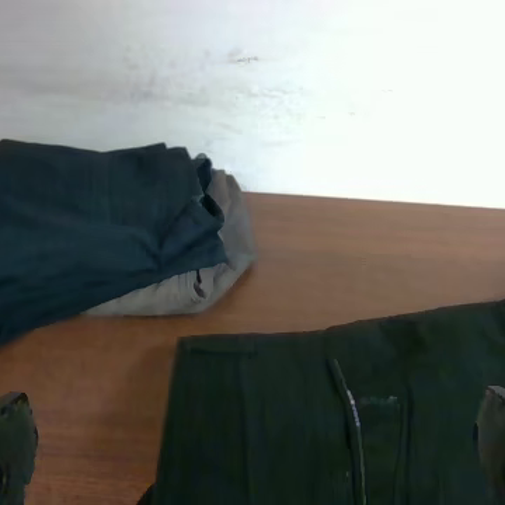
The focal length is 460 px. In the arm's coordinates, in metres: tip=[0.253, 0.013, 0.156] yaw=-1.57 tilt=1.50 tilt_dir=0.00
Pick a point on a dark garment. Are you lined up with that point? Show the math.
Dark garment: at (321, 415)
Going straight down, the gripper lands: below the picture
Gap right in the picture ≈ 0.053 m
Gap up in the picture ≈ 0.142 m
Picture right, in the arm's axes = (cos(yaw), sin(yaw)) = (cos(-1.57), sin(-1.57)) = (0.001, -1.000)
Picture up, in the arm's axes = (-sin(yaw), cos(yaw)) = (1.000, 0.001)
Move = gap right · picture right + gap up · picture up = 0.053 · (0.001, -1.000) + 0.142 · (1.000, 0.001) = (0.142, -0.053) m
Target = tip + move = (0.253, 0.013) + (0.142, -0.053) = (0.395, -0.040) m
Length of the move = √(0.142² + (-0.053)²) = 0.152 m
Lined up (within 0.02 m)? 0.152 ≥ 0.02, so no
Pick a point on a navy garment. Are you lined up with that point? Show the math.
Navy garment: at (72, 225)
Going straight down, the gripper lands: below the picture
Gap right in the picture ≈ -0.157 m
Gap up in the picture ≈ 0.291 m
Picture right, in the arm's axes = (cos(yaw), sin(yaw)) = (cos(-1.57), sin(-1.57)) = (0.001, -1.000)
Picture up, in the arm's axes = (-sin(yaw), cos(yaw)) = (1.000, 0.001)
Move = gap right · picture right + gap up · picture up = -0.157 · (0.001, -1.000) + 0.291 · (1.000, 0.001) = (0.291, 0.157) m
Target = tip + move = (0.253, 0.013) + (0.291, 0.157) = (0.544, 0.170) m
Length of the move = √(0.291² + 0.157²) = 0.331 m
Lined up (within 0.02 m)? 0.331 ≥ 0.02, so no
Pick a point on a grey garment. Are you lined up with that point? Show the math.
Grey garment: at (188, 292)
Going straight down, the gripper lands: below the picture
Gap right in the picture ≈ -0.048 m
Gap up in the picture ≈ 0.238 m
Picture right, in the arm's axes = (cos(yaw), sin(yaw)) = (cos(-1.57), sin(-1.57)) = (0.001, -1.000)
Picture up, in the arm's axes = (-sin(yaw), cos(yaw)) = (1.000, 0.001)
Move = gap right · picture right + gap up · picture up = -0.048 · (0.001, -1.000) + 0.238 · (1.000, 0.001) = (0.238, 0.048) m
Target = tip + move = (0.253, 0.013) + (0.238, 0.048) = (0.491, 0.061) m
Length of the move = √(0.238² + 0.048²) = 0.243 m
Lined up (within 0.02 m)? 0.243 ≥ 0.02, so no
